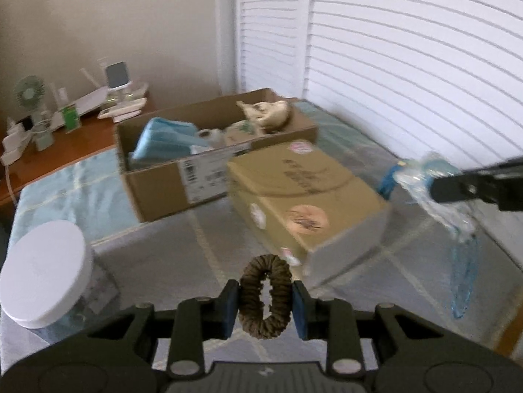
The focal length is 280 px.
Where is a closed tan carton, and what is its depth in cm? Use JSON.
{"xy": [306, 198], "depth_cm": 21.9}
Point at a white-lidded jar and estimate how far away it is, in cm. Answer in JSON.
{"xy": [43, 265], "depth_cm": 15.7}
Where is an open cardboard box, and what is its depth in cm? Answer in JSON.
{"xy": [180, 191], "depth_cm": 27.3}
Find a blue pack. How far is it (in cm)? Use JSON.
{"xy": [165, 141], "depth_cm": 26.0}
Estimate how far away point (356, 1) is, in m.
0.324
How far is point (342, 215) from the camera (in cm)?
20.8
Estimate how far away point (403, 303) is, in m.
0.215
